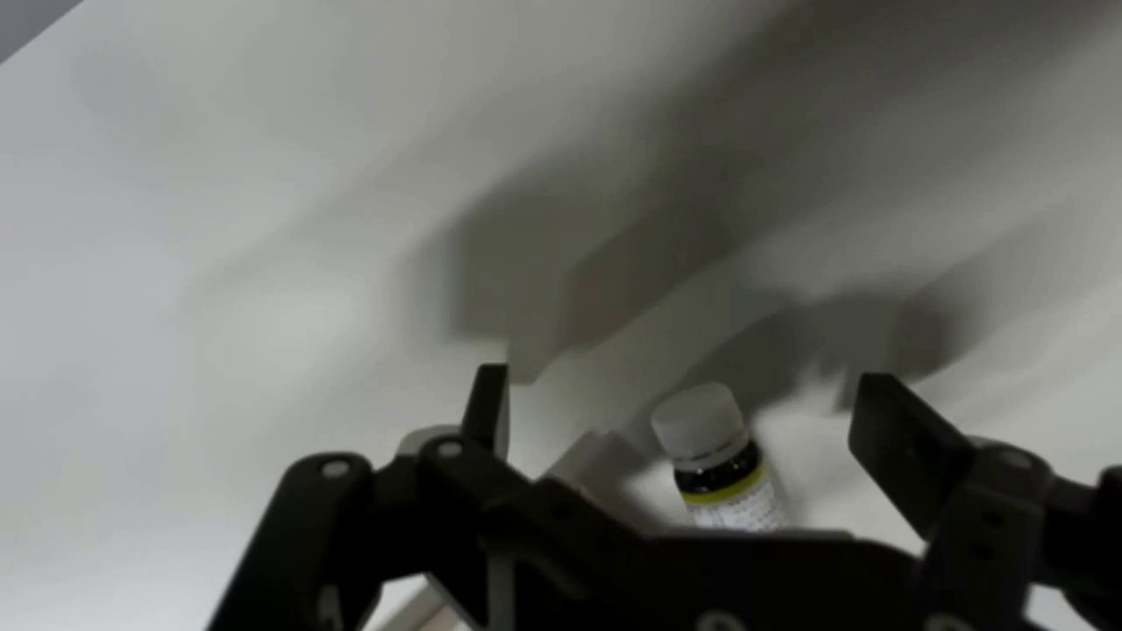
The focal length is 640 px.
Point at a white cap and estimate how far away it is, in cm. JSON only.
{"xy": [699, 426], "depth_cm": 15.7}
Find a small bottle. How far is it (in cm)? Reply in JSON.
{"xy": [722, 480], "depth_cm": 15.5}
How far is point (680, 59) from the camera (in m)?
0.162
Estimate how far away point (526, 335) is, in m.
0.177
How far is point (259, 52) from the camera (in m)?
0.165
